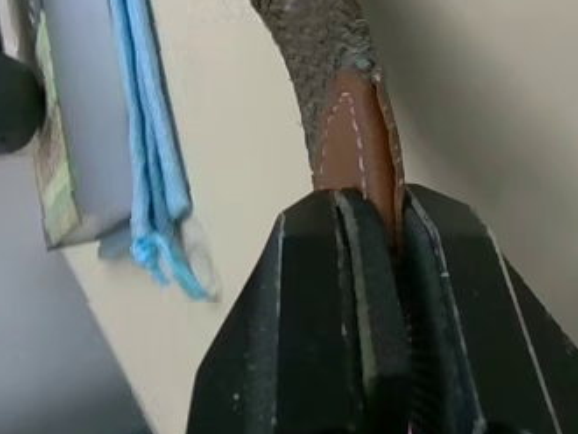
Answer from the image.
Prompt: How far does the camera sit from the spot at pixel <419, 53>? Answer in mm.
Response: about 120 mm

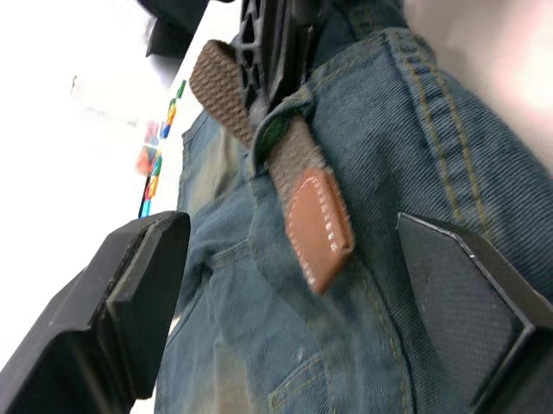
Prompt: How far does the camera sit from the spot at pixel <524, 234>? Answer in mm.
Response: about 82 mm

